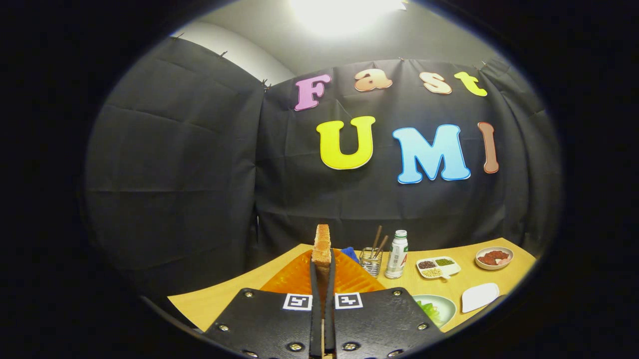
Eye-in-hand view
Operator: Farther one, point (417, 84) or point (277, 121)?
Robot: point (277, 121)
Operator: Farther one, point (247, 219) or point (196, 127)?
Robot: point (247, 219)
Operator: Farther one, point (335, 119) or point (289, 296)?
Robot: point (335, 119)
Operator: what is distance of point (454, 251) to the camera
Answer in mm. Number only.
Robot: 516
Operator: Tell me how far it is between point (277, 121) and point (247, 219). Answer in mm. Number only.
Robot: 763
